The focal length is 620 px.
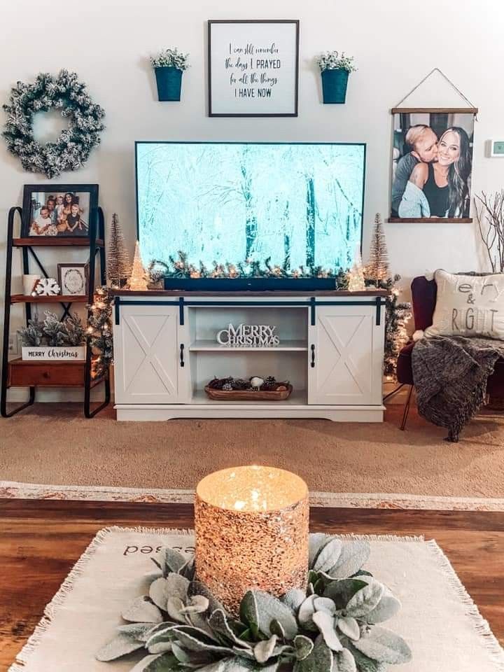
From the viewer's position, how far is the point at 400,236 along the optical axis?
13.0ft

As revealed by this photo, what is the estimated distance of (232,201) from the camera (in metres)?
3.84

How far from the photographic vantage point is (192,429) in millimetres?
3434

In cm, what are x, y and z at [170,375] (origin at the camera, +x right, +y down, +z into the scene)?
(-47, 23, 360)

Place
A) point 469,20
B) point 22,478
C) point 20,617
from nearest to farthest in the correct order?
point 20,617 → point 22,478 → point 469,20

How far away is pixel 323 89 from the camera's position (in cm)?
383

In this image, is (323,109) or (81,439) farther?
(323,109)

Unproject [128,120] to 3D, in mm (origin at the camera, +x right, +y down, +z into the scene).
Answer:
(-782, -1367, 3930)

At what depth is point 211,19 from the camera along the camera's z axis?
3.82 meters

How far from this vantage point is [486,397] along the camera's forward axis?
317cm

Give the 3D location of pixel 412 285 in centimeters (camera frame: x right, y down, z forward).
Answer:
(98, -31, 379)

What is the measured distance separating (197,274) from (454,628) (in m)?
3.21

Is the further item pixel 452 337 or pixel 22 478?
pixel 452 337

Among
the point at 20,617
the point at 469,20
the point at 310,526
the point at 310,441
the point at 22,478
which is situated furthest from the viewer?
the point at 469,20

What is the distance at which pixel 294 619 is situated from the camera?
64 centimetres

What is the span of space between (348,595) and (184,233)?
131 inches

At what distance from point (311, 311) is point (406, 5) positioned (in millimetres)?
1976

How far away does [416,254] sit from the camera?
3967mm

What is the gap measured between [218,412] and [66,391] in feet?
3.79

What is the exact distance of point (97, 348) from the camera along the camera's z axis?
3729 millimetres

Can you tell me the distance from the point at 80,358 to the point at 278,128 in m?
1.89

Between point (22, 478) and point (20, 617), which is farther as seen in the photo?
point (22, 478)

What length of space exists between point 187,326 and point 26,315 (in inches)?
47.6
